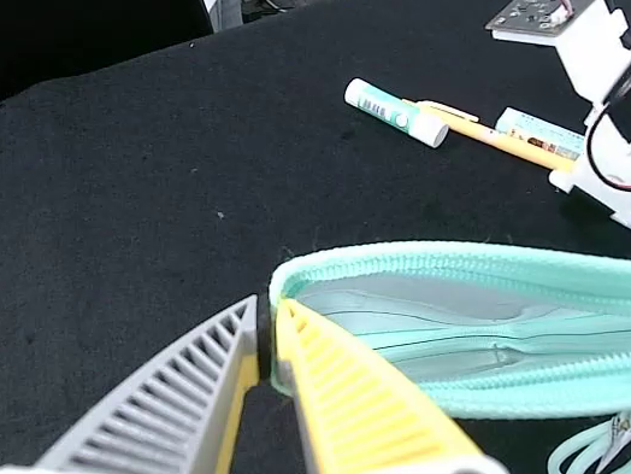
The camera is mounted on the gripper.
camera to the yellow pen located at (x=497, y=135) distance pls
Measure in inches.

Around 14.0 inches

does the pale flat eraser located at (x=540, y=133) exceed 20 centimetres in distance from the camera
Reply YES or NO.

YES

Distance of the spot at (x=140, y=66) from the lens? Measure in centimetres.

Around 40.7 centimetres

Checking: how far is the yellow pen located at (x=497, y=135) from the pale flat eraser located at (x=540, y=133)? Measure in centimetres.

Around 2.5 centimetres

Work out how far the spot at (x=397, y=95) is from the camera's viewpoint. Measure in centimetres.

Around 38.0 centimetres

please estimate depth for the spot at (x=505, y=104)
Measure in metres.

Around 0.371 metres

